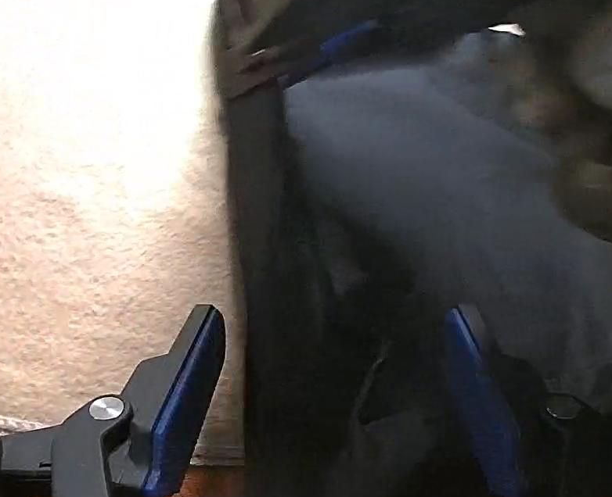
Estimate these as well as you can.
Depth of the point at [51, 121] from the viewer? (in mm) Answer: roughly 163 mm
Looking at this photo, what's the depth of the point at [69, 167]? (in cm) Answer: roughly 15.7 cm
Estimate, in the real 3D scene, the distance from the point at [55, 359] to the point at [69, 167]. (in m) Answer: roughly 0.070 m
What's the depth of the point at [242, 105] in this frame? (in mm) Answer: roughly 178 mm
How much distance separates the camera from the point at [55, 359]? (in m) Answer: roughly 0.126 m
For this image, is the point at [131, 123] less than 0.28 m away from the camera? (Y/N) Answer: Y
